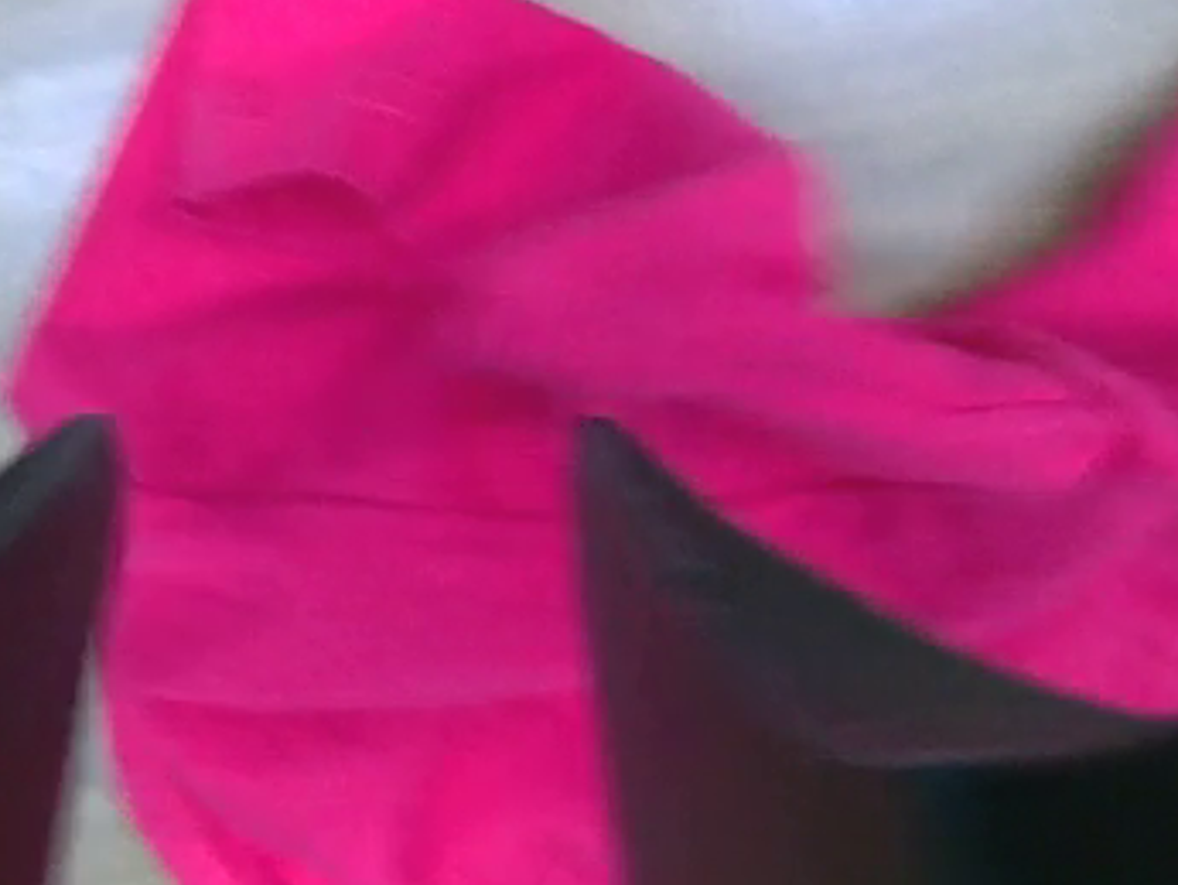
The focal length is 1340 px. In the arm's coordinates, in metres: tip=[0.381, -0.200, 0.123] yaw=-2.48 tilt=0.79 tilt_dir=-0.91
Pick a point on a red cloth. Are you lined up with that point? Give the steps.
Red cloth: at (408, 227)
Where the gripper would land, going straight down: (367, 335)
Gap right in the image ≈ 0.008 m
Gap up in the image ≈ 0.020 m
Image right, in the arm's axes = (cos(yaw), sin(yaw)) = (cos(-2.48), sin(-2.48)) = (-0.789, -0.614)
Image up, in the arm's axes = (-sin(yaw), cos(yaw)) = (0.614, -0.789)
Move = gap right · image right + gap up · image up = 0.008 · (-0.789, -0.614) + 0.020 · (0.614, -0.789) = (0.006, -0.021) m
Goal = tip + move = (0.381, -0.200) + (0.006, -0.021) = (0.387, -0.221) m
Length of the move = √(0.006² + (-0.021)²) = 0.022 m
Lined up (within 0.02 m)? 0.022 ≥ 0.02, so no
